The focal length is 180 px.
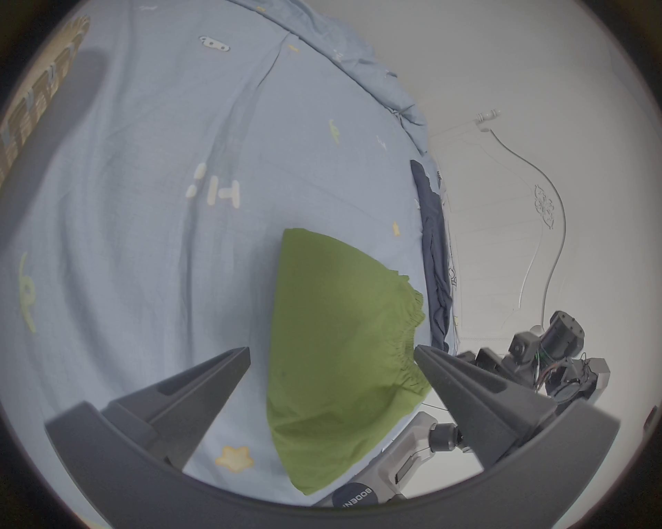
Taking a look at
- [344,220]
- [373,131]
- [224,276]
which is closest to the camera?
[224,276]

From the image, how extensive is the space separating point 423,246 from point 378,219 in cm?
25.6

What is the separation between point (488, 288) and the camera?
2.180ft

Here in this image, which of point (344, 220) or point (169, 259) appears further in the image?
point (344, 220)

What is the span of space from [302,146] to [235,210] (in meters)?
0.133

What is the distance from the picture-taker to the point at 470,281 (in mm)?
736

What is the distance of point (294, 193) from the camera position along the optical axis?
0.616ft

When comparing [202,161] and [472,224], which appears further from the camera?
[472,224]

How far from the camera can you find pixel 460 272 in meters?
0.780

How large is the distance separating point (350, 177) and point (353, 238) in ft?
0.343

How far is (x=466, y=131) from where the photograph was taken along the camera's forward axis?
79.9 centimetres

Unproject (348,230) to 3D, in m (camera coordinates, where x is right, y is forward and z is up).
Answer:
(0.023, 0.246, 0.048)

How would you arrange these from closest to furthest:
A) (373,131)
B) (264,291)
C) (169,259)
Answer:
(169,259) → (264,291) → (373,131)

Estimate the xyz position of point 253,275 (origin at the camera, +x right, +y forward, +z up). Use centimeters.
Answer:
(-6.7, 14.6, -1.0)

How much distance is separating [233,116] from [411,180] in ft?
1.785

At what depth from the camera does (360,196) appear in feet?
0.927

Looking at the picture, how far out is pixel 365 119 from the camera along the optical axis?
36.2 cm

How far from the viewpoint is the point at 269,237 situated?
161 millimetres

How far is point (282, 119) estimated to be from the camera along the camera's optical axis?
18.6 cm

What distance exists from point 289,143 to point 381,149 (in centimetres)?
29.7

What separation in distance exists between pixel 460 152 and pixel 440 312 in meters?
1.017

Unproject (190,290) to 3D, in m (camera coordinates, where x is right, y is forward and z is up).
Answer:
(-0.103, 0.109, -0.019)

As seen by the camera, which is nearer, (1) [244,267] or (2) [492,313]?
(1) [244,267]
